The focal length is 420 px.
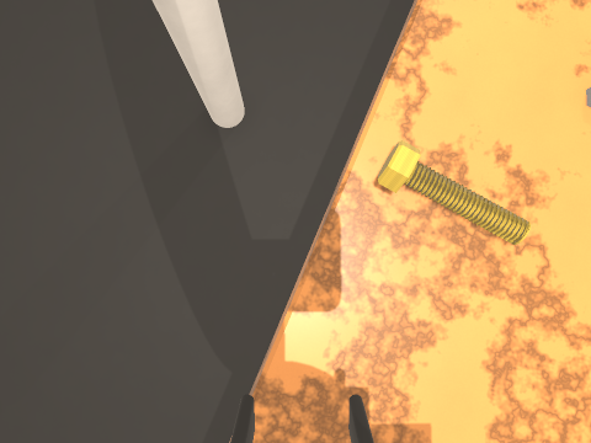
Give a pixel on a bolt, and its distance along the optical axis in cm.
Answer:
(450, 193), 17.7 cm

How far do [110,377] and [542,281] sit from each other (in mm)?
1076

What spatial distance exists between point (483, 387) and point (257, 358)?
0.921 meters

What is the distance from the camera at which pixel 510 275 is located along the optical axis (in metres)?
0.189

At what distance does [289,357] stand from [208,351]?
0.927 metres

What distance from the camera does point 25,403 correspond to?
102.1 cm

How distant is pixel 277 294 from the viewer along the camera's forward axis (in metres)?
1.063

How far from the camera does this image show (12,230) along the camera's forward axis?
1.055 m

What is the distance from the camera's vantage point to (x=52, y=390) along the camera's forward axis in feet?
3.365

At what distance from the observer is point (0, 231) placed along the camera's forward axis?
1.054 m

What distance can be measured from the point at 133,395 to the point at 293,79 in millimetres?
895

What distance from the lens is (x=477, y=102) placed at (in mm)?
195

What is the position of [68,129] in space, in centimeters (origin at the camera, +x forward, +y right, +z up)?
(108.1, -58.8, 23.8)

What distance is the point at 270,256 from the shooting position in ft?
3.513

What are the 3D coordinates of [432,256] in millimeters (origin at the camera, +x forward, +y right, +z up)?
(189, 60, -15)
